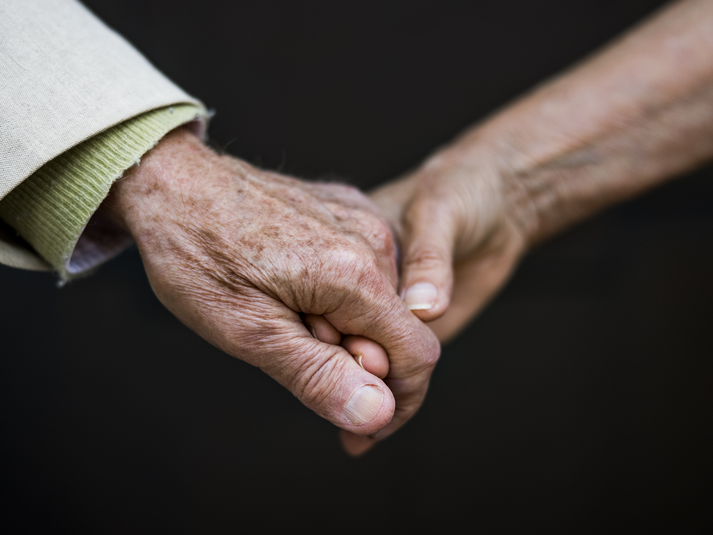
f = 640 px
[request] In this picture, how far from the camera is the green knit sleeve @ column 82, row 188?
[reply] 26.2 cm
